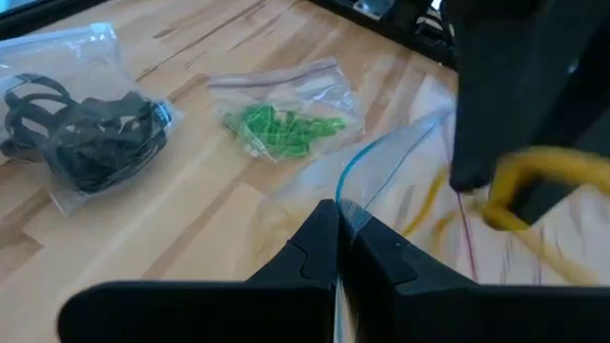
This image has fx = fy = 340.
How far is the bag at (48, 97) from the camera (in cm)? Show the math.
Actual size ≈ 14.8 cm
Endpoints: (4, 41), (118, 184)
Size in pixels = √((118 - 4)² + (184 - 41)²) = 183 px
Depth = focal length · actual size / size in pixels = 340 · 14.8 / 183 = 27.5 cm
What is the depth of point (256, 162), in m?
0.353
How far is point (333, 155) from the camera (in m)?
0.382
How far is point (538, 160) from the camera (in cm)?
8.0
